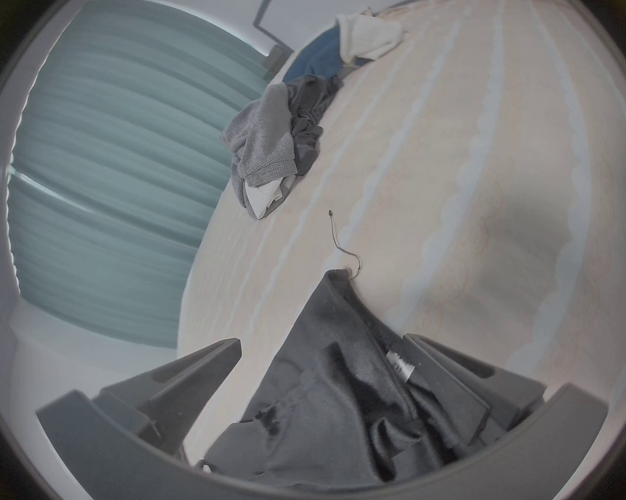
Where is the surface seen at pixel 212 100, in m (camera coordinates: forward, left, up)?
(0.957, 0.744, 1.091)

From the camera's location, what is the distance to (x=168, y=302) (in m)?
1.528

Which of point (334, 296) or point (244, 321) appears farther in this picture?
point (244, 321)

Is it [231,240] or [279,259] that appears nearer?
[279,259]

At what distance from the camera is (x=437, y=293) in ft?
0.295

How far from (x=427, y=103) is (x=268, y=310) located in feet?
0.970

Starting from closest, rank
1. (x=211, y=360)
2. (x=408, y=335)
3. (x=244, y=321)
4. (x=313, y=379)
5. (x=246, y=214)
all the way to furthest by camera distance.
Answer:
(x=211, y=360) < (x=408, y=335) < (x=313, y=379) < (x=244, y=321) < (x=246, y=214)

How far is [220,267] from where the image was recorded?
465 millimetres

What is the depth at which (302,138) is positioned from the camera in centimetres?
24.0

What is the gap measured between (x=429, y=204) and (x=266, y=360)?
22.9cm

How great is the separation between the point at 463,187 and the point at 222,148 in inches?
60.54

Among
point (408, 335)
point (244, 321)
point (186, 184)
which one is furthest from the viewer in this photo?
point (186, 184)

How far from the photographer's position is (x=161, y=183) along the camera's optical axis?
1071mm

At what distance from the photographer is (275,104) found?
0.237 meters

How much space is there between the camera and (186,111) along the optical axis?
0.906 metres

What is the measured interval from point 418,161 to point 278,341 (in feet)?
0.732

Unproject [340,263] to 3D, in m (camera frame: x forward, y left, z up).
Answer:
(0.154, -0.024, -0.012)

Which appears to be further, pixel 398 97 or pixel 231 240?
pixel 231 240

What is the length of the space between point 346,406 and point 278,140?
0.995 feet

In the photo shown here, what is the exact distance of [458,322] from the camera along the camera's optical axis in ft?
0.249

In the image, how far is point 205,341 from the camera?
0.407m

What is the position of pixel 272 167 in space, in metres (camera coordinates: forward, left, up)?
(0.227, 0.056, 0.112)

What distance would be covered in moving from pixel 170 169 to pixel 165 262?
830 millimetres
